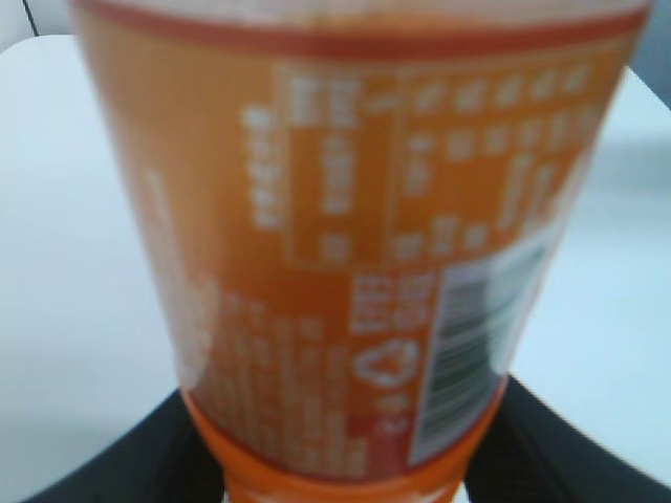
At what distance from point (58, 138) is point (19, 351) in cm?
18.1

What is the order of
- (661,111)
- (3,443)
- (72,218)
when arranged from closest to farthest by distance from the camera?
(3,443), (72,218), (661,111)

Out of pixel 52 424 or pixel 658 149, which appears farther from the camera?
pixel 658 149

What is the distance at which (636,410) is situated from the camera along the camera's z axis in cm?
19.7

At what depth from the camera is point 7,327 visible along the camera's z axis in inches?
8.77

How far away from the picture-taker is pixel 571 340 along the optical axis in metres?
0.222

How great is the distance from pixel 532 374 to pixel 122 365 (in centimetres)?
16.5

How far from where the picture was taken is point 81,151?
1.094ft

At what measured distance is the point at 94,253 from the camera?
261 mm

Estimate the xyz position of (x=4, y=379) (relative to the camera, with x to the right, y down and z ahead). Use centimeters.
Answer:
(-12.9, 5.7, 20.3)

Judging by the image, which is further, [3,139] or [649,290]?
[3,139]

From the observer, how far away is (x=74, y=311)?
0.757 ft

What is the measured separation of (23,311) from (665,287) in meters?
0.296

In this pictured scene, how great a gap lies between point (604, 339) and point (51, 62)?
0.459 meters

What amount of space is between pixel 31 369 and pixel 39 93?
268mm

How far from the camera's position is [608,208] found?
0.972 ft

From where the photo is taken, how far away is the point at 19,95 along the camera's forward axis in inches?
15.43

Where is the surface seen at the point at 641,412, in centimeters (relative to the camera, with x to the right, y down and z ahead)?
(11.5, 6.7, 19.6)

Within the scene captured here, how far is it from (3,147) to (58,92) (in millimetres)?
81

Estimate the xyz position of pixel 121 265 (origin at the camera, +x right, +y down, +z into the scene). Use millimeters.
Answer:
(-105, 15, 254)

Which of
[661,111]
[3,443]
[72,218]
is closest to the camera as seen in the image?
[3,443]

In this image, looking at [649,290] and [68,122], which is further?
[68,122]

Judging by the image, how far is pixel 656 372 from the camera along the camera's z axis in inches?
8.29
